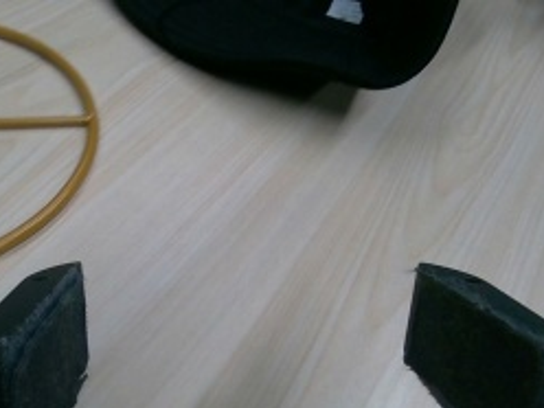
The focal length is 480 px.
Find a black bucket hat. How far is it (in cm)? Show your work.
Position in the image: (365, 42)
Edges: (161, 43), (439, 43)
Apparent span = 439 − 161 = 278 px
Real span ≈ 13.5 cm
Distance from the camera = focal length × real span / apparent span = 480 × 13.5 / 278 = 23.3 cm
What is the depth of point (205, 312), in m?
0.171
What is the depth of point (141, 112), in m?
0.224
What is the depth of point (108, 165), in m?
0.203
